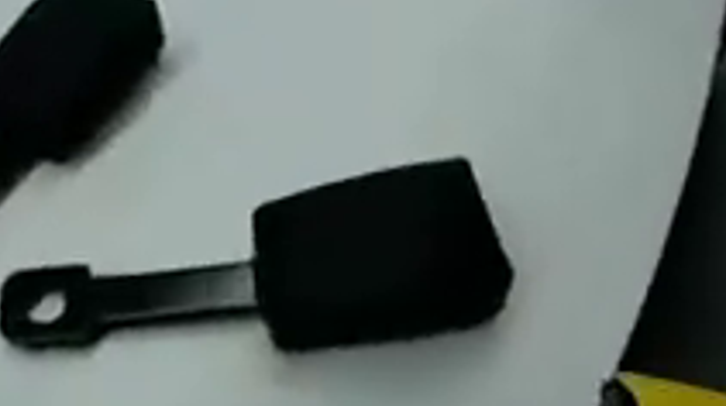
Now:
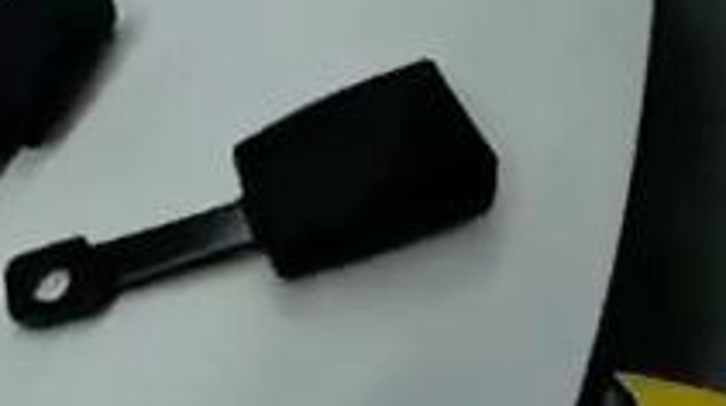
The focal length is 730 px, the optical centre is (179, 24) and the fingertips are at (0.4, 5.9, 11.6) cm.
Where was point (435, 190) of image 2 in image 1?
[443, 294]
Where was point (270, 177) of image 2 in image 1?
[285, 246]
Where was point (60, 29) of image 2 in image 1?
[103, 48]
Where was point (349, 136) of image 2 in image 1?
[370, 224]
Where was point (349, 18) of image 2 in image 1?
[395, 94]
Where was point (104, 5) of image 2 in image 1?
[153, 31]
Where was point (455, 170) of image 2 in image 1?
[468, 279]
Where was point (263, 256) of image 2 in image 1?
[261, 322]
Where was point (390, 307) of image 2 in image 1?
[383, 392]
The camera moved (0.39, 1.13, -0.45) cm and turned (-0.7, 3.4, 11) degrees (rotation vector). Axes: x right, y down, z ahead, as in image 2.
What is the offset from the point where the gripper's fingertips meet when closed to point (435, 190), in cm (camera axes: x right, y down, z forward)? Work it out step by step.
Same point in image 1: (443, 294)
Lens distortion: too large to triangulate
Estimated depth ≈ 20.8 cm
Right of the camera ≈ 7.8 cm
Down from the camera ≈ 5.0 cm
Offset = (right, down, depth) − fingertips = (7.8, 5.0, 20.8) − (0.4, 5.9, 11.6) = (7.4, -0.9, 9.2) cm
Between the fingers? no
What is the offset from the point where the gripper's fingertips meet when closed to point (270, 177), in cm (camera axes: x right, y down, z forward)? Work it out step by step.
Same point in image 1: (285, 246)
Lens distortion: too large to triangulate
Estimated depth ≈ 21.9 cm
Right of the camera = (x − centre x) × depth ÷ focal length = (270 − 179) × 21.9 ÷ 730 = 2.7 cm
Down from the camera = (y − centre y) × depth ÷ focal length = (177 − 24) × 21.9 ÷ 730 = 4.6 cm
Offset = (right, down, depth) − fingertips = (2.7, 4.6, 21.9) − (0.4, 5.9, 11.6) = (2.3, -1.3, 10.3) cm
Between the fingers? no
